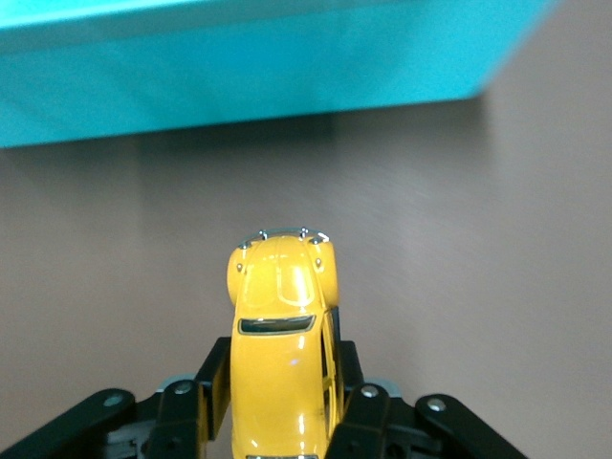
the teal bin @ <248, 77> depth estimate = 0.156 m
the yellow beetle car @ <283, 334> camera range = 0.141 m
shallower of point <246, 423> and point <426, 312> = point <246, 423>
